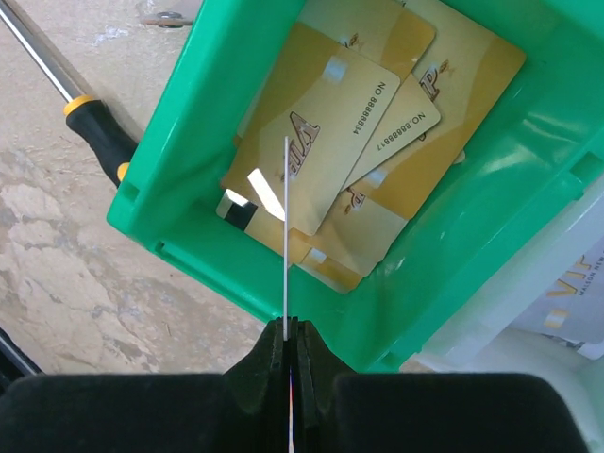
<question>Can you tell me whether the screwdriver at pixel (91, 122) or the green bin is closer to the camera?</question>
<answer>green bin</answer>
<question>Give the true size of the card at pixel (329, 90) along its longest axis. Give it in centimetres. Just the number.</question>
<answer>8.3</answer>
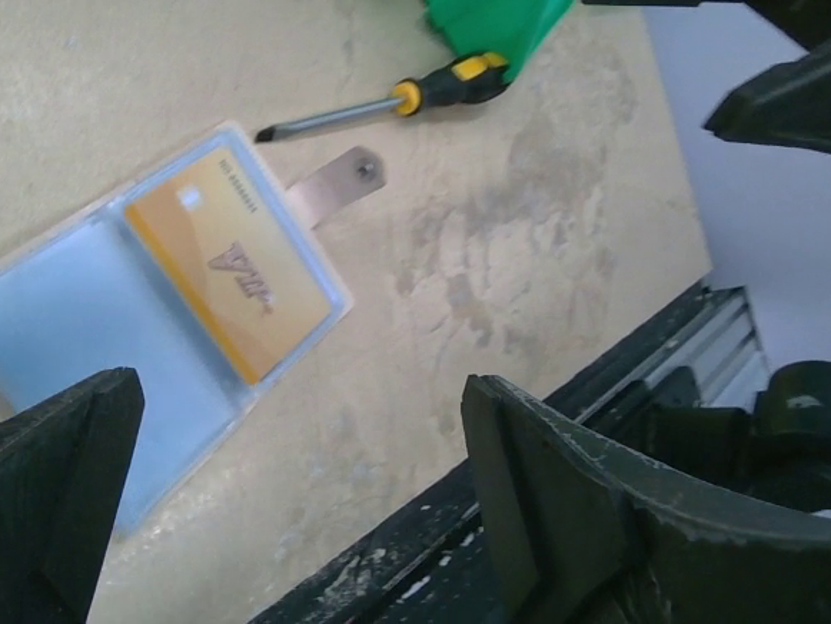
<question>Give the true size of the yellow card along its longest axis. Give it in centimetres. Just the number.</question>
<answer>8.6</answer>
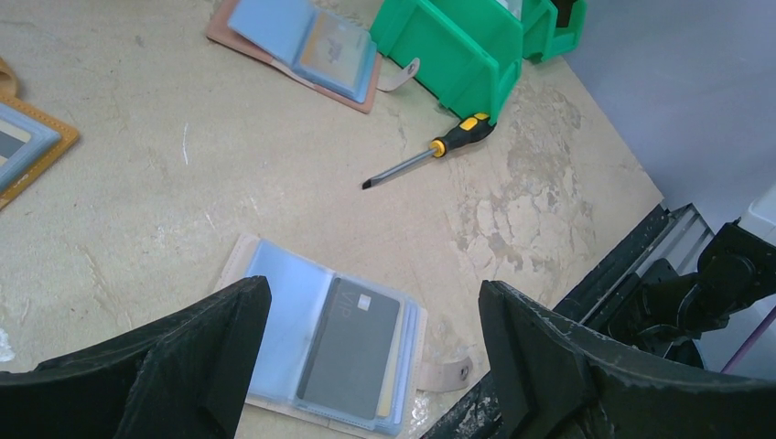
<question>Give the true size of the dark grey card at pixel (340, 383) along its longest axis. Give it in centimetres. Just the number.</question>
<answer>8.4</answer>
